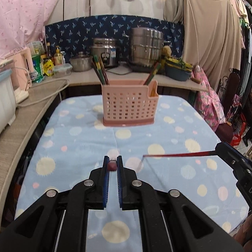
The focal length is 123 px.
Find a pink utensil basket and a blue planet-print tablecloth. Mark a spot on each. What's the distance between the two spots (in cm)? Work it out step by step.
Pink utensil basket: pixel (129, 104), depth ≈ 37.2 cm
Blue planet-print tablecloth: pixel (76, 149), depth ≈ 34.0 cm
Gap across the image ≈ 20.8 cm
Depth gap = 37.2 - 34.0 = 3.2 cm
Straight-line distance = sqrt(gap across the image^2 + depth gap^2) = sqrt(20.8^2 + 3.2^2) = 21.0 cm
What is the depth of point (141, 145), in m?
0.354
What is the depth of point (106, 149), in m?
0.343
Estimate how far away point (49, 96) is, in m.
0.463
